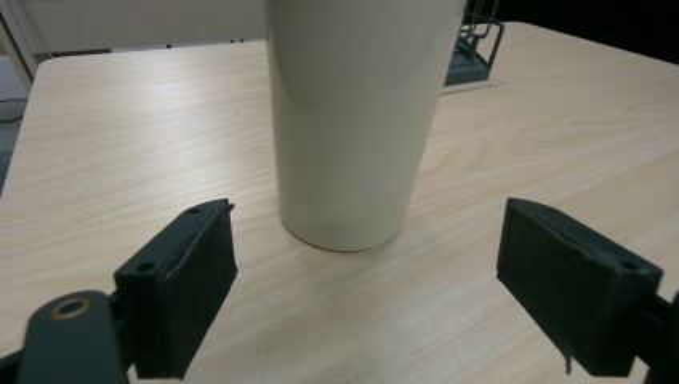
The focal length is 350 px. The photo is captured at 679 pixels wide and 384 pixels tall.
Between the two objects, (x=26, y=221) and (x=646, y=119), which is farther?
(x=646, y=119)

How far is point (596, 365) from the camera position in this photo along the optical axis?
6.8 centimetres

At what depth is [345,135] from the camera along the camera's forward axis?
148mm

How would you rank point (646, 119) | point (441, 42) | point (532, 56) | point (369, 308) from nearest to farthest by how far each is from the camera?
point (441, 42) < point (369, 308) < point (646, 119) < point (532, 56)

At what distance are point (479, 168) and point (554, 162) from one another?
70 mm

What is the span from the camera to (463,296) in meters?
0.171

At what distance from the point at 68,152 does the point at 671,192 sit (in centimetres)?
43.9

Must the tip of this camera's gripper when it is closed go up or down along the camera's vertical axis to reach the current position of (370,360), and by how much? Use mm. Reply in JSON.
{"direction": "down", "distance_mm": 62}

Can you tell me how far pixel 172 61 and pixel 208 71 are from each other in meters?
0.056

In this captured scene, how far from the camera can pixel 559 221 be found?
0.081m

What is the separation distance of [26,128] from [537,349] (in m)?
0.360

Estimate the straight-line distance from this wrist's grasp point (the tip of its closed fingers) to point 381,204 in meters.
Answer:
0.061

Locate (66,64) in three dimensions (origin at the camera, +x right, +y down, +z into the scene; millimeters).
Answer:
(-289, -135, 365)

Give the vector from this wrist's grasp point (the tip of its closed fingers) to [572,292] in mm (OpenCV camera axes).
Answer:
(39, 14, -41)

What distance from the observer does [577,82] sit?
1.464ft

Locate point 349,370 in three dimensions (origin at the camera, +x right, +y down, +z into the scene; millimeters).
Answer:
(4, 71, 139)

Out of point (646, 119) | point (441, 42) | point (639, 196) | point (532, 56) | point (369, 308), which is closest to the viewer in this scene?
point (441, 42)

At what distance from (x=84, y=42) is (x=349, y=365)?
168.6 centimetres

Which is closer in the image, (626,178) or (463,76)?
(626,178)

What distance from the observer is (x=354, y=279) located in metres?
0.174

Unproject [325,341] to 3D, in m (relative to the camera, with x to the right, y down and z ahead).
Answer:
(-0.006, 0.064, 0.148)

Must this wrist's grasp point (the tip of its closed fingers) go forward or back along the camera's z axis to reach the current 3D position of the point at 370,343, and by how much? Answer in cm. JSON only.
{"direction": "forward", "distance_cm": 3.5}

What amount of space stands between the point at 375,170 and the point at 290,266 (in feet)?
0.217

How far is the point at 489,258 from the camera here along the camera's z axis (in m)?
0.192

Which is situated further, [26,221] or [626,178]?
[626,178]

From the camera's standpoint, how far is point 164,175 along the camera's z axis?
0.229 meters

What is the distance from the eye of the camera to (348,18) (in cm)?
12.0
